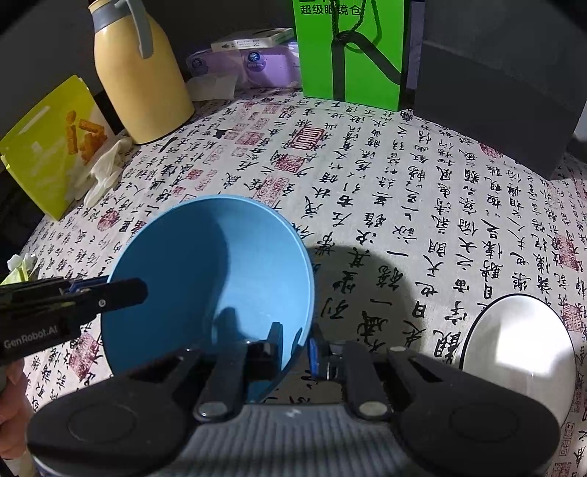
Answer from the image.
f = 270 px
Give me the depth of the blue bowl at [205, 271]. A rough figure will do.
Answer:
That's 20 cm.
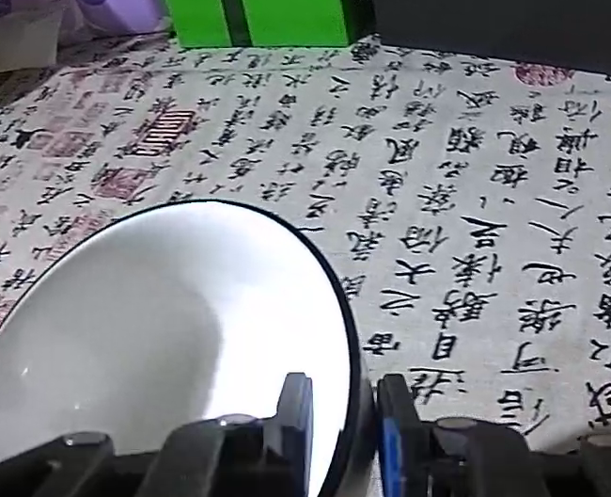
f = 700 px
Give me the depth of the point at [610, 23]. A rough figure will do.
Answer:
That's 43 cm.
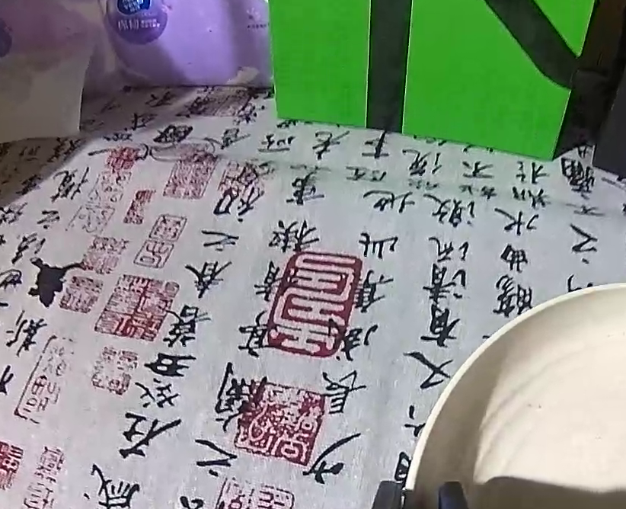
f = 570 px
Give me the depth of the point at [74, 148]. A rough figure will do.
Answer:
That's 36 cm.
